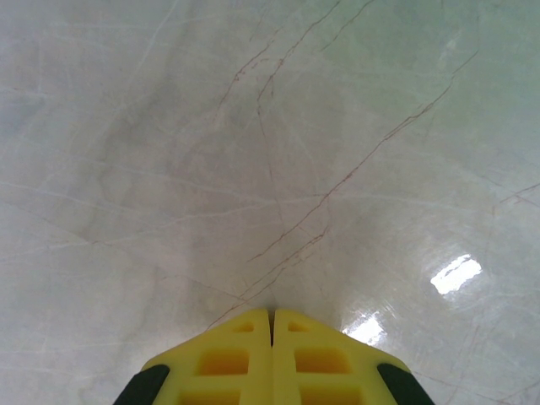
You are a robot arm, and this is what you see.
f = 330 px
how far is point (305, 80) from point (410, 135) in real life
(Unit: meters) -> 0.029 meters.
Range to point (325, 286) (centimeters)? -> 9.1 centimeters.
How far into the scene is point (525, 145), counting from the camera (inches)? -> 3.2 inches.
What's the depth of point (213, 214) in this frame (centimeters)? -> 8.7 centimeters.
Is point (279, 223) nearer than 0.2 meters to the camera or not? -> Yep.
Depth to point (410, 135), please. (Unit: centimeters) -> 8.1 centimeters.
